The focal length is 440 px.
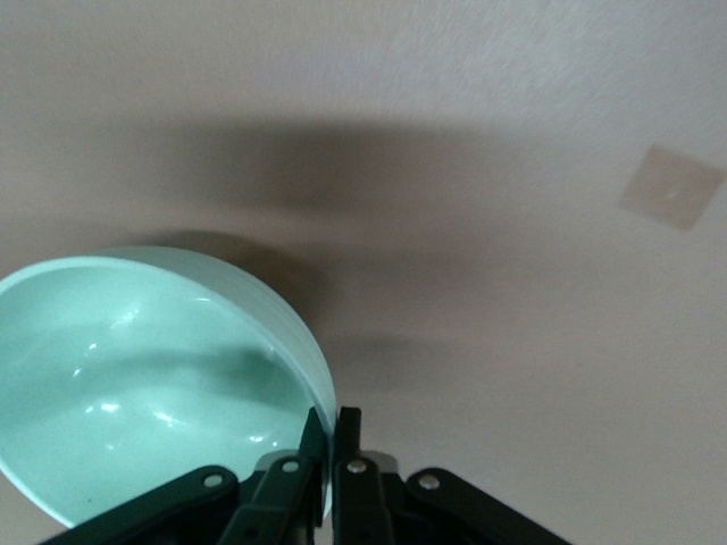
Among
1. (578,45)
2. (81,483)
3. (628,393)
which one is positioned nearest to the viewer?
(578,45)

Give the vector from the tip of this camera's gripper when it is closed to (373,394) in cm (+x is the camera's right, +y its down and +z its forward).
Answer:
(1.4, -0.3, 4.5)

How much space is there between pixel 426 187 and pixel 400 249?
0.089 feet

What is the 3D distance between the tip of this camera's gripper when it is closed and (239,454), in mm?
53

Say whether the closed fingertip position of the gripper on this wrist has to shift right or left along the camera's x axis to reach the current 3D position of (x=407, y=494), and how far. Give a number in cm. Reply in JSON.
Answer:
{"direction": "right", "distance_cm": 2.1}

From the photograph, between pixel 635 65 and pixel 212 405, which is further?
pixel 212 405

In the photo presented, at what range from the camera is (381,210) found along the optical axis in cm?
17.5

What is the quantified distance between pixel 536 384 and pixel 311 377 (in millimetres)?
112

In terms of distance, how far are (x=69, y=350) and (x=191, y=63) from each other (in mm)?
118

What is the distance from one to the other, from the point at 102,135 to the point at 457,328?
167 mm

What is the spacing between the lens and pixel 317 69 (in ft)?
0.520

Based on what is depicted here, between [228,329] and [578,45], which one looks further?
[228,329]

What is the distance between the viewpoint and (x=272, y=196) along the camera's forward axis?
178 mm

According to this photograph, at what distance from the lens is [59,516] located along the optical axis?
0.159 meters

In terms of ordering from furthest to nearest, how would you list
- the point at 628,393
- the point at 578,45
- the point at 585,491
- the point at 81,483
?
the point at 585,491 > the point at 628,393 > the point at 81,483 > the point at 578,45

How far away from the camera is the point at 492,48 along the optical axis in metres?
0.149

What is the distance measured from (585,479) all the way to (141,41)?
27.3 centimetres

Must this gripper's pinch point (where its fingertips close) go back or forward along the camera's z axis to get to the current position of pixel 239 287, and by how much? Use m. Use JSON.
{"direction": "back", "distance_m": 0.024}

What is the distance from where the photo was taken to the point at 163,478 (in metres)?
0.180

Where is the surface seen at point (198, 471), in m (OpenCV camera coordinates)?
(-0.043, 0.051, 0.112)

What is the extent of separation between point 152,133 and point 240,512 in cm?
14.6

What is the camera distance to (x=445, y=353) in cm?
19.6

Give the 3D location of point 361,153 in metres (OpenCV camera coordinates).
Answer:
(-0.002, -0.046, 0.167)

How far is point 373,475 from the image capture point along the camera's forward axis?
0.114 meters

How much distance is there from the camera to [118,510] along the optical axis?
99 mm

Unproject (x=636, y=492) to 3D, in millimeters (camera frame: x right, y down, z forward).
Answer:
(133, 107, 214)

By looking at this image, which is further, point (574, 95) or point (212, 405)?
point (212, 405)
